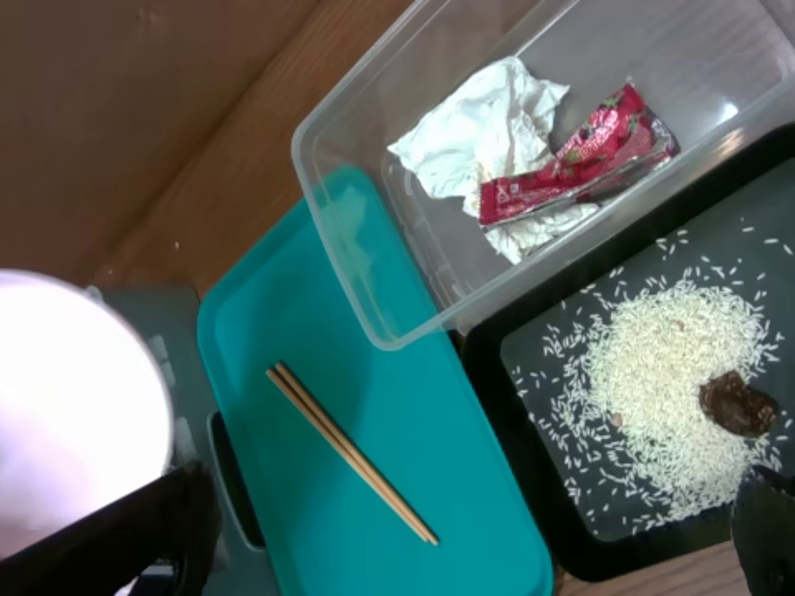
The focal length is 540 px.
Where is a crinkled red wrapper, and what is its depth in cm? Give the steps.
Pixel: (623, 134)
Opposite edges: (500, 224), (655, 116)
Size in pixels = √((655 - 500)² + (224 - 116)²) = 189 px
Actual size ≈ 12.1 cm
Depth = focal length × actual size / size in pixels = 540 × 12.1 / 189 = 34.6 cm
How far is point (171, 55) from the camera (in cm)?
51.1
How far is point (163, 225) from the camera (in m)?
0.671
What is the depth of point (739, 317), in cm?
33.0
